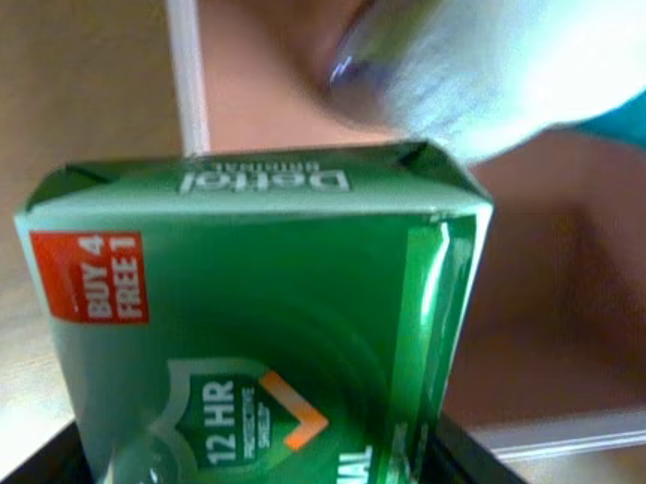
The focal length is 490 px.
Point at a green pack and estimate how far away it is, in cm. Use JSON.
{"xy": [255, 276], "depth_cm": 5.6}
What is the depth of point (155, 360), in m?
0.06
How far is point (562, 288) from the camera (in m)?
0.27
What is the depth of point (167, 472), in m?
0.07
